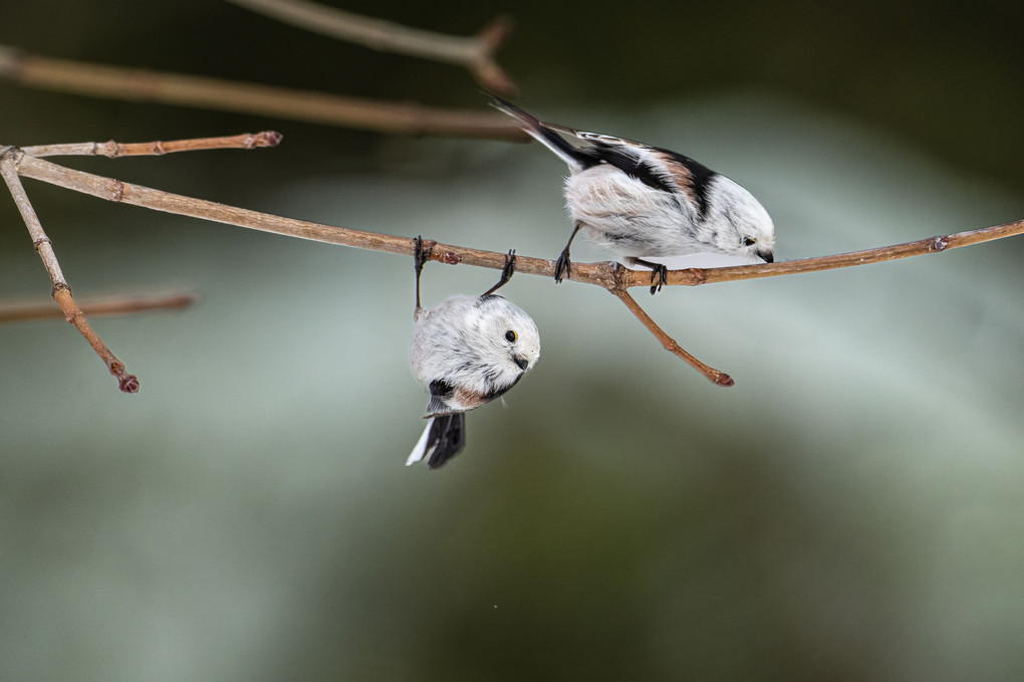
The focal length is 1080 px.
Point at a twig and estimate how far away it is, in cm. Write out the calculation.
Pixel: (157, 147)
Endpoints: (23, 151), (279, 141)
Apparent span = sqrt((279 - 23)^2 + (151 - 141)^2) = 256 px
Physical span ≈ 7.3 cm
Distance = focal length * physical span / apparent span = 1080 * 7.3 / 256 = 30.8 cm
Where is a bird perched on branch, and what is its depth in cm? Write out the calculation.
Pixel: (649, 200)
Endpoints: (489, 93), (773, 251)
Apparent span = sqrt((773 - 489)^2 + (251 - 93)^2) = 325 px
Physical span ≈ 10.5 cm
Distance = focal length * physical span / apparent span = 1080 * 10.5 / 325 = 34.9 cm
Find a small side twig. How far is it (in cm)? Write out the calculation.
Pixel: (671, 342)
Endpoints: (611, 290), (731, 385)
Apparent span = sqrt((731 - 611)^2 + (385 - 290)^2) = 153 px
Physical span ≈ 4.7 cm
Distance = focal length * physical span / apparent span = 1080 * 4.7 / 153 = 33.2 cm
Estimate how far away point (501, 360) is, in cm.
34.0
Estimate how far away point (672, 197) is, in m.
0.34
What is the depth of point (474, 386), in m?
0.34
